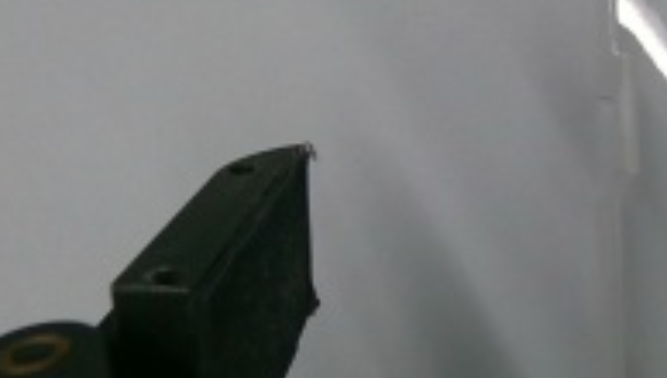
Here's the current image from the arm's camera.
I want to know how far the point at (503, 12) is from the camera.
Maybe 15.3 cm.
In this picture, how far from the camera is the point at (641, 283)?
The depth is 13.3 cm.
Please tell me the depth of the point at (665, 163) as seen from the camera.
Around 13.9 cm.
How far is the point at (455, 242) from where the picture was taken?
Roughly 14.1 cm from the viewpoint.
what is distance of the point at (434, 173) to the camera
Somewhere near 14.6 cm.
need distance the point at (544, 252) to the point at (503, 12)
5.2 cm or so.
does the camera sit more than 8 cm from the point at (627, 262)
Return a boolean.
true
